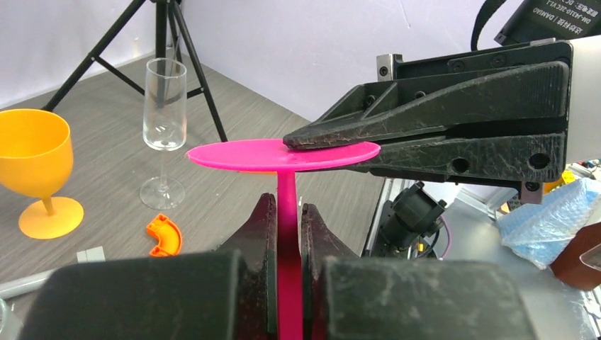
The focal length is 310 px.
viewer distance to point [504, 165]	13.8 cm.
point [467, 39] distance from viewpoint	64.4 cm.
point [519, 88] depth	12.8 cm.
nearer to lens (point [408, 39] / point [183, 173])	Point [183, 173].
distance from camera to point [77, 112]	60.5 cm.
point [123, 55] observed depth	77.6 cm.
